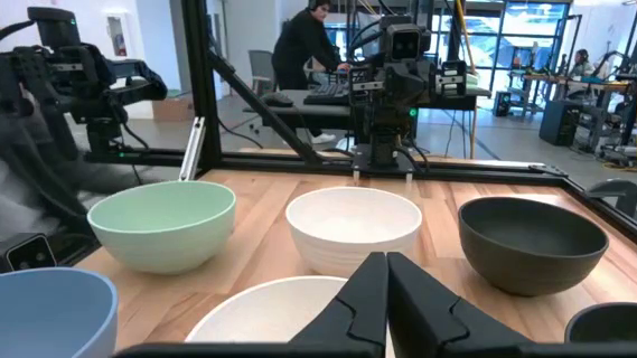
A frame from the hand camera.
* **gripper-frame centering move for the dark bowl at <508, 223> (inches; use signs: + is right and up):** [7, -5]
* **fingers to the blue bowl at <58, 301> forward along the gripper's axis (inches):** 6
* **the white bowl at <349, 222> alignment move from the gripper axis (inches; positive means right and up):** [-1, -5]
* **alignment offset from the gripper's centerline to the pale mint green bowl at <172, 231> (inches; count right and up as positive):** [-7, -4]
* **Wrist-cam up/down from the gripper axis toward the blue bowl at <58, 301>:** down
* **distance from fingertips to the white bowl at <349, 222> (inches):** 14
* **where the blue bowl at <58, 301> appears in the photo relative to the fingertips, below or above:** below
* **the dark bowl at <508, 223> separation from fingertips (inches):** 15
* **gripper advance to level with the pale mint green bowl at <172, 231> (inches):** 9
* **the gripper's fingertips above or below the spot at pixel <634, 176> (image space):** below
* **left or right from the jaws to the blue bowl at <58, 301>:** left
